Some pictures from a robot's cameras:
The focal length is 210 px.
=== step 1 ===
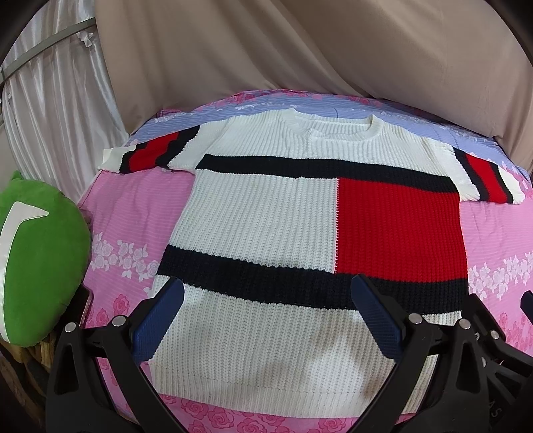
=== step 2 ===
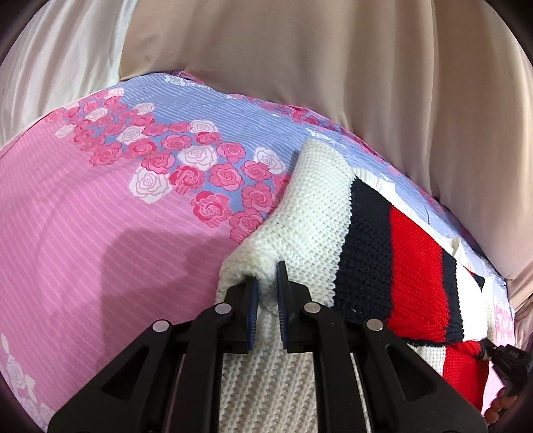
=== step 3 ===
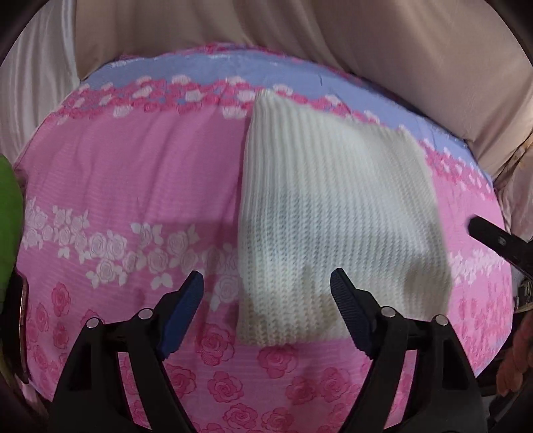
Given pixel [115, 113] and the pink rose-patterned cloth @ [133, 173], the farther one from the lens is pixel [115, 113].
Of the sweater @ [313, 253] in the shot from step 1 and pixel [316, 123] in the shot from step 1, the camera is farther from pixel [316, 123] in the shot from step 1.
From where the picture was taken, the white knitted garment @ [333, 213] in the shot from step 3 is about 5.2 in away.
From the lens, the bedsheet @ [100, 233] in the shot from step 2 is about 3.6 in away.
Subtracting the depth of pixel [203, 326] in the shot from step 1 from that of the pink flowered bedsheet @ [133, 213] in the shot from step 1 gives 4.5 in.
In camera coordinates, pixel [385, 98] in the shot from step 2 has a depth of 10.8 in.
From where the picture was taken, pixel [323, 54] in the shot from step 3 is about 15.7 in away.
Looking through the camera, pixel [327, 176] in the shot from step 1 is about 11.9 in away.
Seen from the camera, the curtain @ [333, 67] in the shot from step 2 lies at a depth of 10.7 in.
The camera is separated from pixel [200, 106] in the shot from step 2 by 8.6 in.
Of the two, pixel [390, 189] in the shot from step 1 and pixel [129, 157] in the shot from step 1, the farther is pixel [129, 157] in the shot from step 1.
